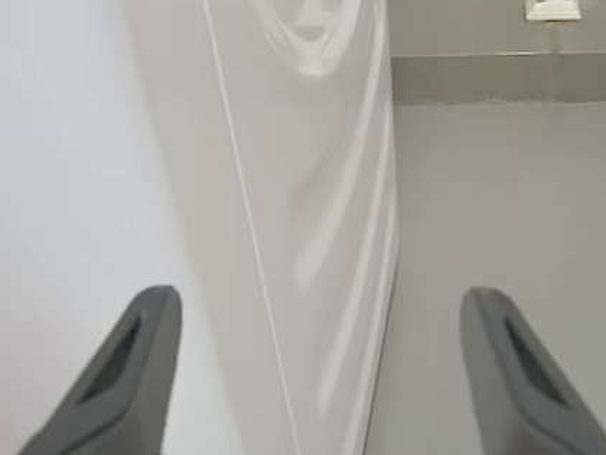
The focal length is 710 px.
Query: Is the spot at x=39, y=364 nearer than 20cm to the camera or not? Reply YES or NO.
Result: NO
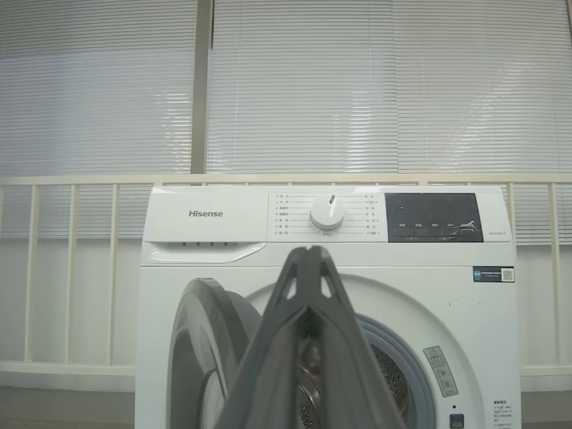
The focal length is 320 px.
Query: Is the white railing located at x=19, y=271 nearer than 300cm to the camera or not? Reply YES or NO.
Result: YES
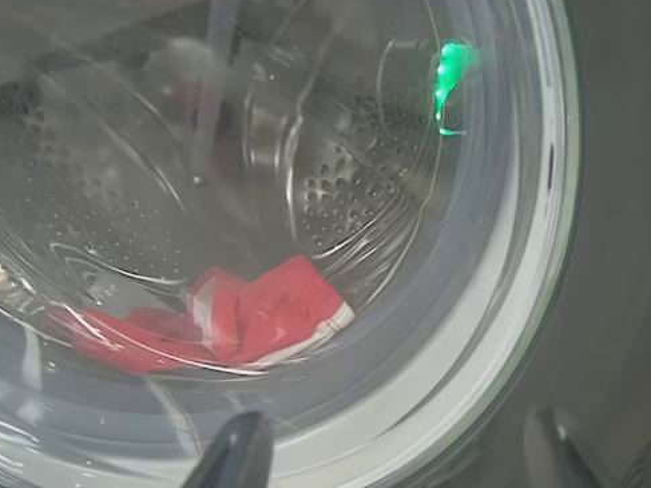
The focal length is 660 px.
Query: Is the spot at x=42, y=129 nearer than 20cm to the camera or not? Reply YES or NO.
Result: NO
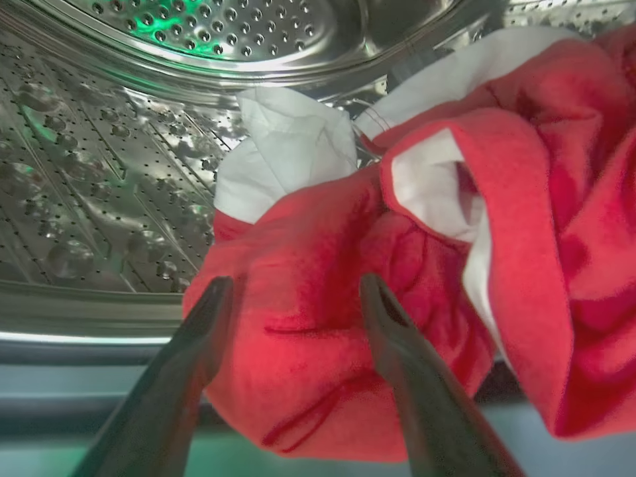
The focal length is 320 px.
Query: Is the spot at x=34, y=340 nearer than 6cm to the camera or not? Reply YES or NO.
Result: NO
